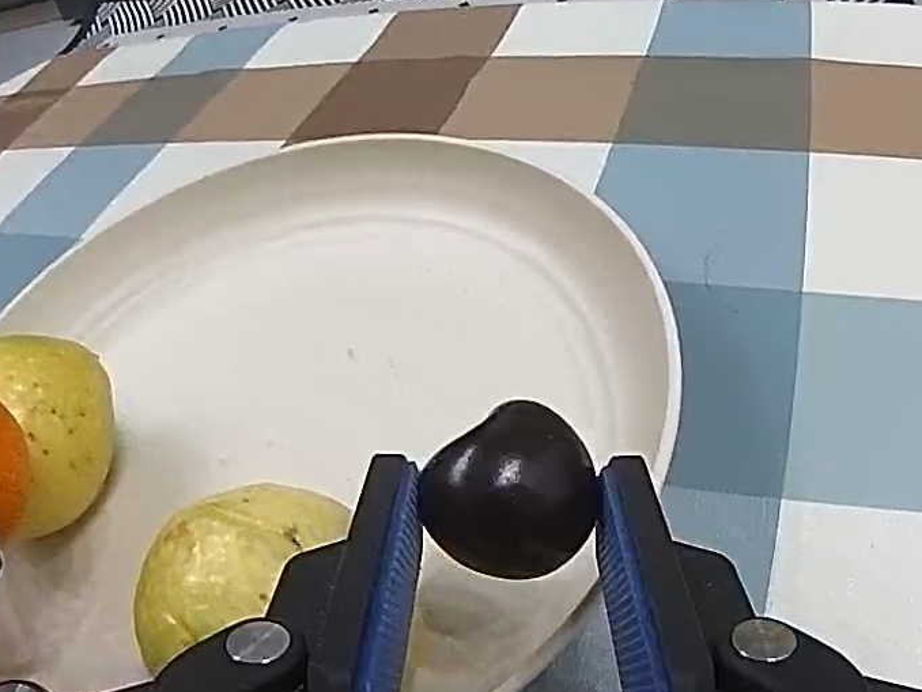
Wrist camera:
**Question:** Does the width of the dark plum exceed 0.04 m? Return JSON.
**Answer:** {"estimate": false}

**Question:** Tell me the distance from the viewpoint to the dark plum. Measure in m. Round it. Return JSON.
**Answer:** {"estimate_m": 0.11}

